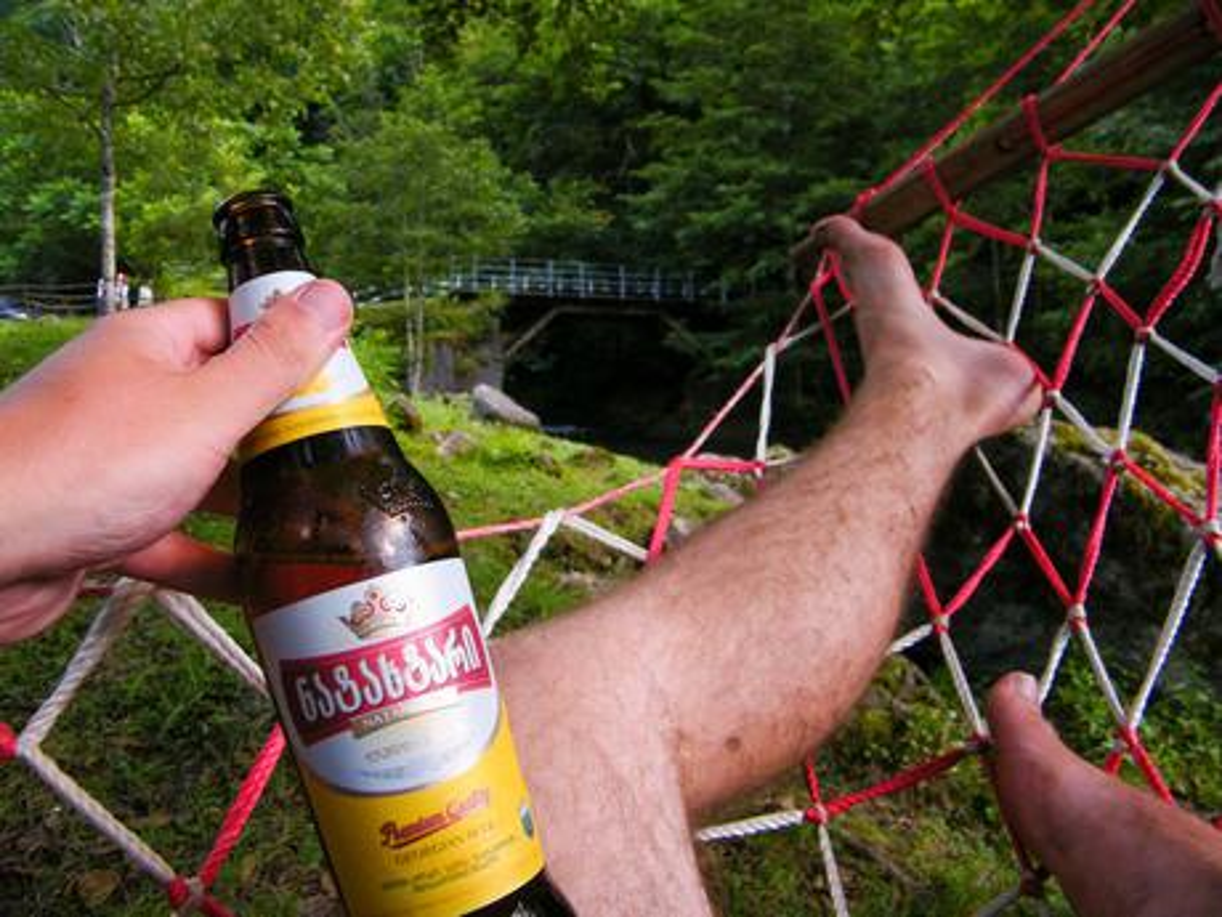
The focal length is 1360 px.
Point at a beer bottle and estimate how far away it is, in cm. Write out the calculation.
Position in the image: (373, 633)
Endpoints: (235, 198), (458, 910)
Size in the image = sqrt((458 - 235)^2 + (910 - 198)^2) = 746 px
Physical size ≈ 21.5 cm
Distance = focal length * physical size / size in the image = 1360 * 21.5 / 746 = 39.2 cm
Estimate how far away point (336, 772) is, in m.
0.389
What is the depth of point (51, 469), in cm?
38.4
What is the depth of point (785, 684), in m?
0.532
